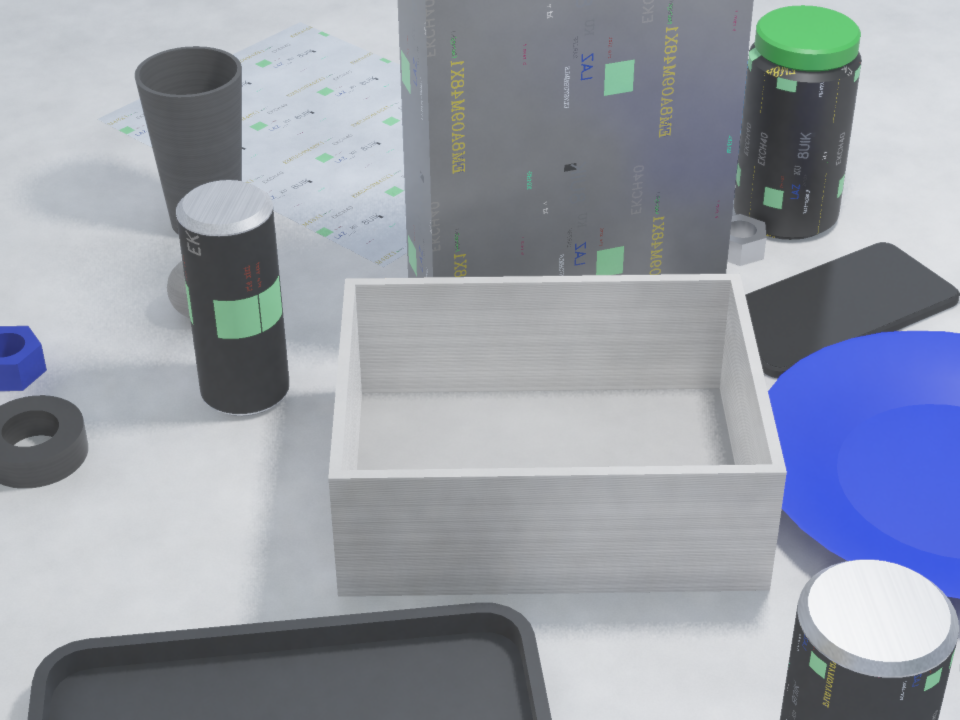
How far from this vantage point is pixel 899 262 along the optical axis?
1.106 metres

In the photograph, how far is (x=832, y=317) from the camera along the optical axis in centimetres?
105.9

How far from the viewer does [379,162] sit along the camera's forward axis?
1.224 m

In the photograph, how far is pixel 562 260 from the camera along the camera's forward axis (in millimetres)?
1025

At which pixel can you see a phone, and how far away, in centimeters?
(843, 303), 107.1 centimeters

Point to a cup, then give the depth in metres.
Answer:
[192,122], 1.081 metres

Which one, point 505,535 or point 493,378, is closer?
point 505,535

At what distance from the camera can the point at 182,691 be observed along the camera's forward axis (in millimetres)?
829

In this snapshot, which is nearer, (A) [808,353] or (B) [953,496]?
(B) [953,496]

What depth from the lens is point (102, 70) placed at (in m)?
1.336

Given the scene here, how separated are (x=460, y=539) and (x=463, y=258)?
8.12 inches

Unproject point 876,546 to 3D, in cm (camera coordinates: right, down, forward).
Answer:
(20.8, 9.8, 89.5)

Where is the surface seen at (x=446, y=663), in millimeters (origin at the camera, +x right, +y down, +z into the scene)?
(-17, 150, 842)

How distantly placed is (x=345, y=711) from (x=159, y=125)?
1.444 ft

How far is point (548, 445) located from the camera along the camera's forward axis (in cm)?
97.2

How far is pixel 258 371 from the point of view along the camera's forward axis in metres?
0.978

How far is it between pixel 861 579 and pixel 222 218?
0.399 metres

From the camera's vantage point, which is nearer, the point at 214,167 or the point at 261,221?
the point at 261,221

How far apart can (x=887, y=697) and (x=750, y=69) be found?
0.514 m
